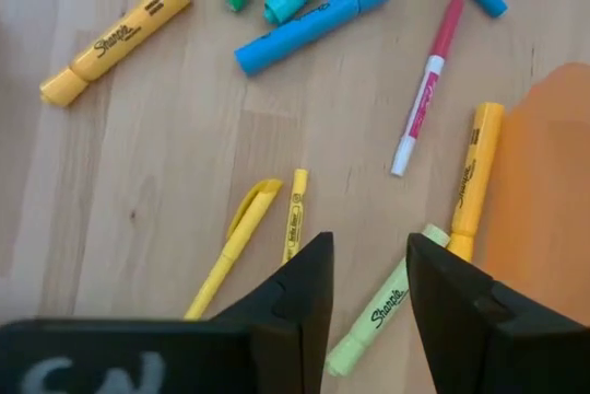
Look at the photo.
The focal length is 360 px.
<question>Estimate the camera's range to the orange-yellow marker at pixel (60, 89). Roughly is fine.</question>
<answer>Estimated at 242 millimeters.</answer>
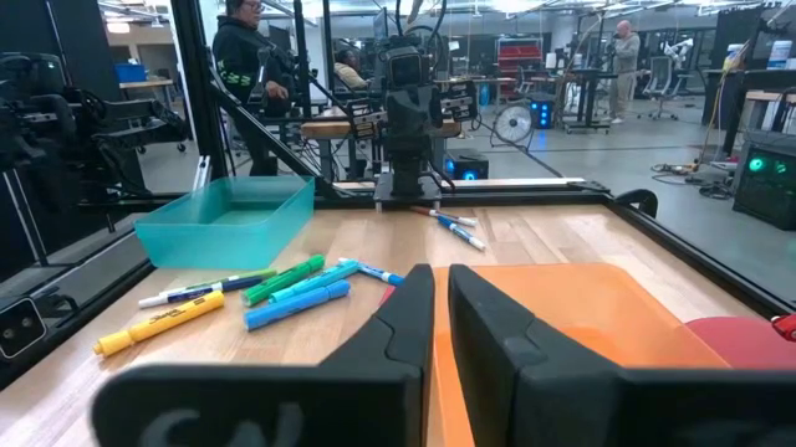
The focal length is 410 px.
<question>Estimate the camera's range to the light-blue marker at pixel (264, 316). Roughly is fine.</question>
<answer>Estimated at 404 millimeters.</answer>
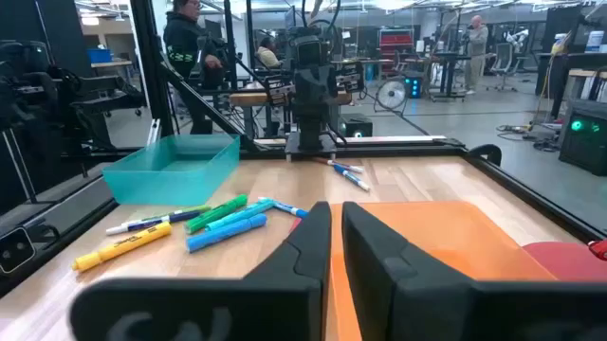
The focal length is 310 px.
<question>Estimate the camera's range to the green marker at pixel (196, 224). Roughly is fine.</question>
<answer>Estimated at 448 millimeters.</answer>
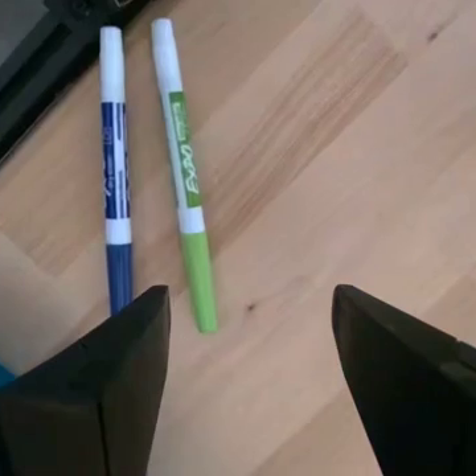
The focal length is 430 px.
<question>Estimate the camera's range to the green marker at pixel (192, 218). Roughly is fine.</question>
<answer>Estimated at 192 millimeters.</answer>
